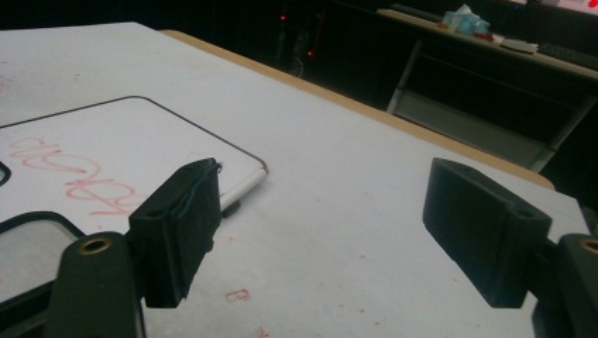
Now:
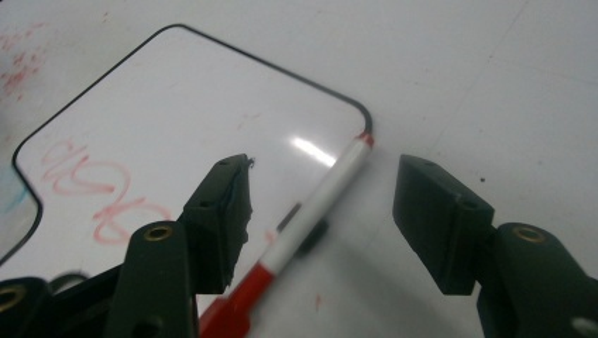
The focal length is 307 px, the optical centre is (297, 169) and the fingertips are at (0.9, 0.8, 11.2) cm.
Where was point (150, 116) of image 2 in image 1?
[118, 139]
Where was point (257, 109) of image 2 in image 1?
[200, 150]
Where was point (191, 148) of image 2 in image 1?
[152, 160]
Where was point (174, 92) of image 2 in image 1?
[139, 130]
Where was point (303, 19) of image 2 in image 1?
[231, 118]
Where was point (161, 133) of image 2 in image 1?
[128, 149]
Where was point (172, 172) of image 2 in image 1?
[138, 170]
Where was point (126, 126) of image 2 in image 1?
[97, 140]
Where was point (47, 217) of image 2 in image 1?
[16, 178]
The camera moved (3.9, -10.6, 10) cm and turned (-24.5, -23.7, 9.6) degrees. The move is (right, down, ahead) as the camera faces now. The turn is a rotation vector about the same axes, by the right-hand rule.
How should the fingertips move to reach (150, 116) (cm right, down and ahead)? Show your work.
Same point in image 1: (118, 139)
Lens distortion: small
With the camera's turn undone = (118, 139) rotated by (24.5, 23.7, -9.6) degrees = (239, 27)
Parallax in x = 239 - 150 = 89 px
Pixels from centre = 239 - 297 = -58 px
Depth = (focal length * move right - pixels from centre * move ahead) / parallax = (307 * 3.9 - (-58) * 10) / 89 = (1197.3 - (-580)) / 89 = 1777.3 / 89 = 20.0 cm
Right of the camera = (x - centre x) * depth / focal length = (150 - 297) * 20.0 / 307 = -9.6 cm
Down from the camera = (y - centre y) * depth / focal length = (116 - 169) * 20.0 / 307 = -3.5 cm
From the fingertips = (right, down, depth) - fingertips = (-9.6, -3.5, 20.0) - (0.9, 0.8, 11.2) = (-10.5, -4.3, 8.8) cm
Is that point where the fingertips would close? no
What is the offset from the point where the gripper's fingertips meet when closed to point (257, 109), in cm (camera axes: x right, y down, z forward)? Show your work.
Same point in image 1: (200, 150)
Lens distortion: small
With the camera's turn undone = (200, 150) rotated by (24.5, 23.7, -9.6) degrees = (314, 16)
Parallax in y = 16 - 109 = -93 px
Pixels from centre = 16 - 169 = -153 px
Depth = (focal length * move down - pixels from centre * move ahead) / parallax = (307 * (-10.6) - (-153) * 10) / (-93) = (-3254.2 - (-1530)) / (-93) = -1724.2 / (-93) = 18.5 cm
Right of the camera = (x - centre x) * depth / focal length = (257 - 297) * 18.5 / 307 = -2.4 cm
Down from the camera = (y - centre y) * depth / focal length = (109 - 169) * 18.5 / 307 = -3.6 cm
From the fingertips = (right, down, depth) - fingertips = (-2.4, -3.6, 18.5) - (0.9, 0.8, 11.2) = (-3.3, -4.4, 7.3) cm
Is that point where the fingertips would close? no
